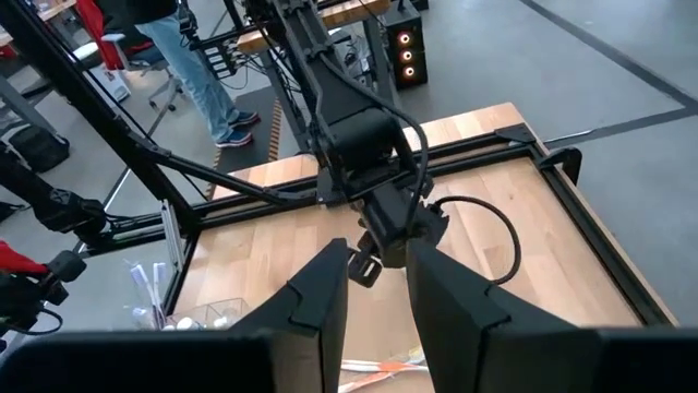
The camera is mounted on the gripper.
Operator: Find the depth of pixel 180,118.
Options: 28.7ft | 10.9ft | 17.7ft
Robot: 10.9ft
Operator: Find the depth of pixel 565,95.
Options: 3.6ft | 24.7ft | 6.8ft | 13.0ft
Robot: 6.8ft
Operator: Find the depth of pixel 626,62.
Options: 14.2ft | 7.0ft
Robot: 7.0ft
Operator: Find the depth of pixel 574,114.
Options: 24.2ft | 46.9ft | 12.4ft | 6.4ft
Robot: 6.4ft
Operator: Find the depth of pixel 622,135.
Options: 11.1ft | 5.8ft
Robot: 5.8ft
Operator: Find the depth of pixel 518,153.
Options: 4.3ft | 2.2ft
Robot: 2.2ft
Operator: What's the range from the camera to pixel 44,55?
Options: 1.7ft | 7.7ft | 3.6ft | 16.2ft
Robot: 1.7ft
